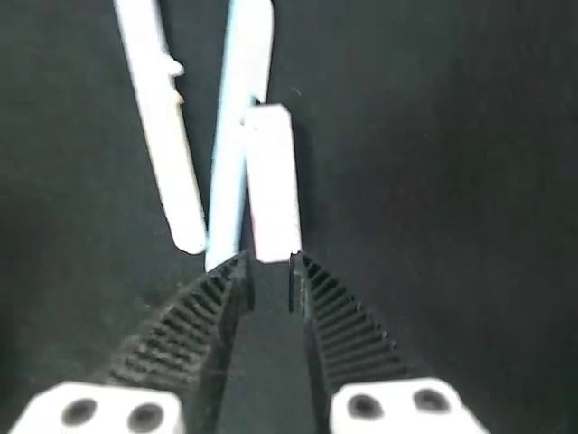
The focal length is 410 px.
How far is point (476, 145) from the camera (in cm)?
17.2
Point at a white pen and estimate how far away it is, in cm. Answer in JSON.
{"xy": [162, 136], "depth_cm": 16.5}
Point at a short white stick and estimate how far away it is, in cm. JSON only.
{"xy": [273, 180], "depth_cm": 15.5}
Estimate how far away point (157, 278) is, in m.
0.173
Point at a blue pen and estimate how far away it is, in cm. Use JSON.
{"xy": [236, 117], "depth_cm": 16.3}
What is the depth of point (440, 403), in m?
0.076
